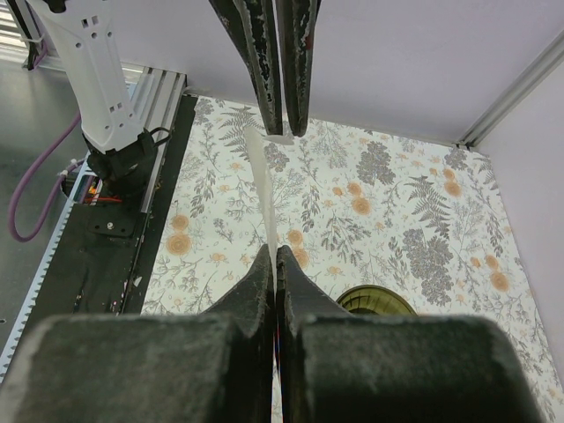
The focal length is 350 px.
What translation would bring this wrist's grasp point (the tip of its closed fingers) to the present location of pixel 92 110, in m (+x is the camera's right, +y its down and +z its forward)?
(-0.222, -0.139, 0.259)

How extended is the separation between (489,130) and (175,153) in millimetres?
744

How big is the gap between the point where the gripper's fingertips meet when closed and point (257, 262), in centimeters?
2.7

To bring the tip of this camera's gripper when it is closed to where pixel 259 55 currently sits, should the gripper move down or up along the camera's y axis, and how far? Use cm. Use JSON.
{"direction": "up", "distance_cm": 6.5}

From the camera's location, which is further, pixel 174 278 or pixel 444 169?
pixel 444 169

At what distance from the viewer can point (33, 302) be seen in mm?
481

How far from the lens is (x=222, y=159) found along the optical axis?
676 mm

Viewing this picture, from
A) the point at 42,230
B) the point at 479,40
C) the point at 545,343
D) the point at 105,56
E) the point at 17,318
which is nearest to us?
the point at 105,56

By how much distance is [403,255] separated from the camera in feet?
2.135

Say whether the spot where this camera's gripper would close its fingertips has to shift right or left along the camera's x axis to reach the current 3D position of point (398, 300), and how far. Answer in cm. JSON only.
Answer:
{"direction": "right", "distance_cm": 13.0}

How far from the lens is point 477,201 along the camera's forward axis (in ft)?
2.498

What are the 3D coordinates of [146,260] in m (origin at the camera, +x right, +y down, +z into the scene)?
(-0.214, 0.076, 0.550)

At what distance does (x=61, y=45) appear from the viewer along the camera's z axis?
34.0 centimetres

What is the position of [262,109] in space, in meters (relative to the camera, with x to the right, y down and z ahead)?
(-0.006, -0.034, 0.114)

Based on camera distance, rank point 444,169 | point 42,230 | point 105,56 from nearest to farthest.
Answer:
point 105,56, point 42,230, point 444,169

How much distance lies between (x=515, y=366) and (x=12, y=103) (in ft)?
2.725

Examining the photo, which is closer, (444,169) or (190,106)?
(190,106)

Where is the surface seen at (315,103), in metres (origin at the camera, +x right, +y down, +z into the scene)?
(0.083, -0.262, 0.828)

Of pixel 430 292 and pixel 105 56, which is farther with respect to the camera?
pixel 430 292

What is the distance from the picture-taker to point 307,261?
0.604 meters

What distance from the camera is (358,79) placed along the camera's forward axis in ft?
2.496

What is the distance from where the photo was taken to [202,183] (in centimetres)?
64.0

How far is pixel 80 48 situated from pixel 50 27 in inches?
1.10

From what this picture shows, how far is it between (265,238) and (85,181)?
326 mm

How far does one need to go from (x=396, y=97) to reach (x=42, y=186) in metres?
0.737

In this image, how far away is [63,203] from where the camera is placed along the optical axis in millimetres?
564

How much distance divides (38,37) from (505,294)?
104.5 cm
